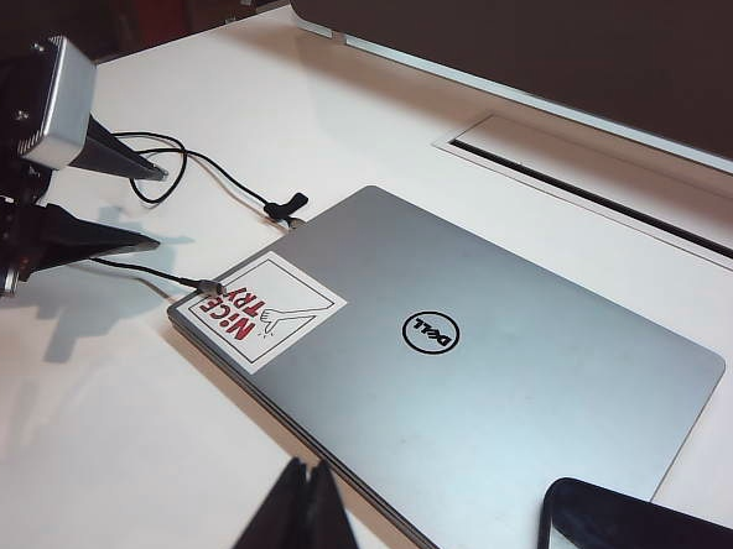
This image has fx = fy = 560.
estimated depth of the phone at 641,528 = 28.6 cm
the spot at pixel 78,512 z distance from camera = 32.3 cm
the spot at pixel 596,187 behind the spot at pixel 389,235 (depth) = 9.2 cm
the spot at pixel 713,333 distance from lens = 42.3 cm
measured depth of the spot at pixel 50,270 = 47.9 cm
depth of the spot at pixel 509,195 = 56.1 cm
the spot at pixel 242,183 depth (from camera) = 58.1 cm
